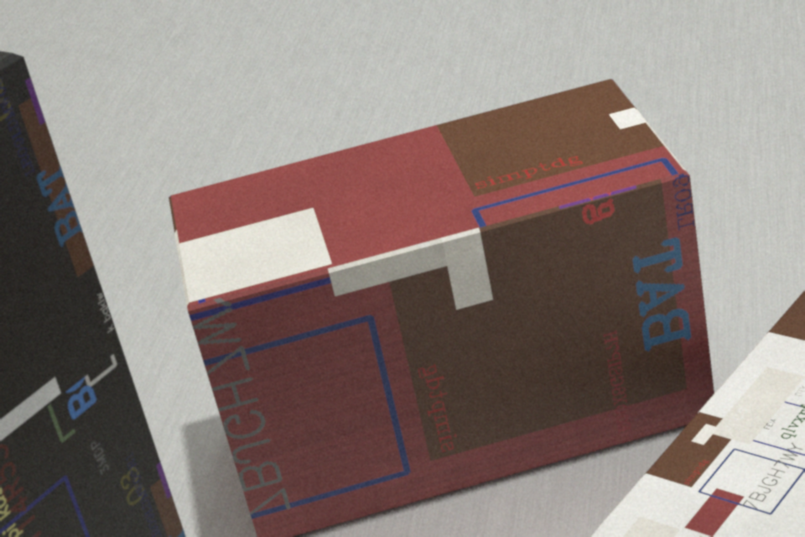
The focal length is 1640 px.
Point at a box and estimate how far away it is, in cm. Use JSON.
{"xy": [446, 306], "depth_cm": 40.3}
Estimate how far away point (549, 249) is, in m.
0.40
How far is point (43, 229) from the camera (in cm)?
21.5
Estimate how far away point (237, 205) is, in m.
0.43
